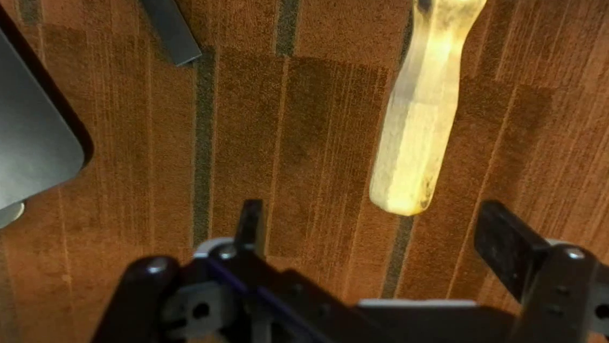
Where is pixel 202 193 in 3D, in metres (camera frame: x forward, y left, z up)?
(1.145, 0.298, -0.065)

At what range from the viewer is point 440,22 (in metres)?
0.182

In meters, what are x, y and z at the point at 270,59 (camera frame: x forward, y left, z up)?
(1.006, 0.086, 0.287)

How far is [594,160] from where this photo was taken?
1162 mm

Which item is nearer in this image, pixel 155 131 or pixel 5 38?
pixel 5 38

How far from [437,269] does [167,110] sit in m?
0.962

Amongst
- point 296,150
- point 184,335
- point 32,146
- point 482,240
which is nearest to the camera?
point 184,335

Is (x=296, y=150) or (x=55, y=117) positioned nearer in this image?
(x=55, y=117)

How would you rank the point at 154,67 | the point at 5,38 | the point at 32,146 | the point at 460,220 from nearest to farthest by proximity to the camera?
the point at 5,38
the point at 32,146
the point at 154,67
the point at 460,220

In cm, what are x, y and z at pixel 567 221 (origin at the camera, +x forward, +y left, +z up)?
(123.9, -80.8, -15.3)

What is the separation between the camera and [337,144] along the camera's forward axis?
43.55 inches

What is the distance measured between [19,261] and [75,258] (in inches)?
6.63

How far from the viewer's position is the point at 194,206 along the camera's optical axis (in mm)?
1160

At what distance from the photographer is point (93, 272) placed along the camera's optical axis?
4.037ft

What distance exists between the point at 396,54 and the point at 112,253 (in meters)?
1.013

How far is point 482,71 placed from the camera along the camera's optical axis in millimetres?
1046

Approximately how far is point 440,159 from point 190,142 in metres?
0.959

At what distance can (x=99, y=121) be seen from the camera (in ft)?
3.423

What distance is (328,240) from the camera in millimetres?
1232

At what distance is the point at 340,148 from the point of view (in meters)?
1.111

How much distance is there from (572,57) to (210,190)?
3.388ft

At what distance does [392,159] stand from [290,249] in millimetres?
1065

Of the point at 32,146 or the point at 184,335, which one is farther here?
the point at 32,146
